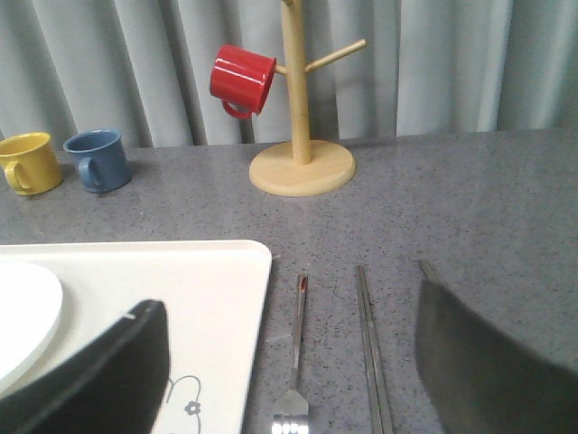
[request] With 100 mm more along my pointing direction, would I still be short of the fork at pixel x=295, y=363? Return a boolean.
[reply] true
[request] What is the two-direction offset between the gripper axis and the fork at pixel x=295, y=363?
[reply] 3 mm to the right; 168 mm down
